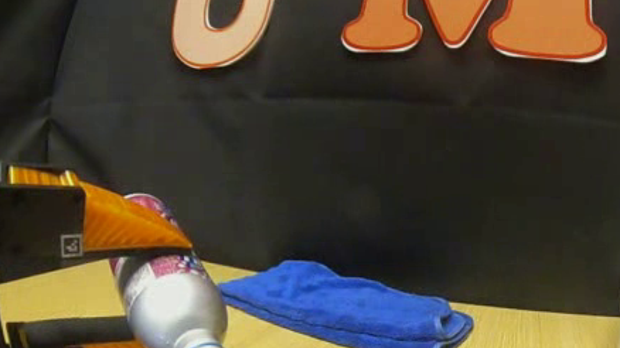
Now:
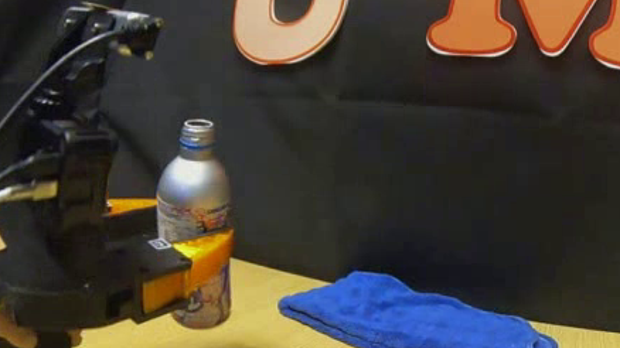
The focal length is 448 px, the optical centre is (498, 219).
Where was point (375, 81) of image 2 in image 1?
[298, 79]
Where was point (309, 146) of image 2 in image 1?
[239, 142]
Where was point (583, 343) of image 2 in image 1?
[497, 318]
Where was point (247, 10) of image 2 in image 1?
[184, 17]
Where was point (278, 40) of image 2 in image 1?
[210, 45]
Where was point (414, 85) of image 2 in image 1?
[332, 81]
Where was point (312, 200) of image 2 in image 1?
[243, 193]
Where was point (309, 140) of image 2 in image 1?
[239, 137]
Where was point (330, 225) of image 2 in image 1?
[260, 217]
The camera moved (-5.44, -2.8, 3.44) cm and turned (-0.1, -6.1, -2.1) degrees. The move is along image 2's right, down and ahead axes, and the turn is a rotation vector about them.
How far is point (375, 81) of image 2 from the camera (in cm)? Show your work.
In image 1: (298, 79)
Lens distortion: too large to triangulate
Depth ≈ 55.1 cm
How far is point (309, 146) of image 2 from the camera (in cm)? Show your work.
In image 1: (239, 142)
Lens distortion: too large to triangulate
Depth ≈ 60.5 cm
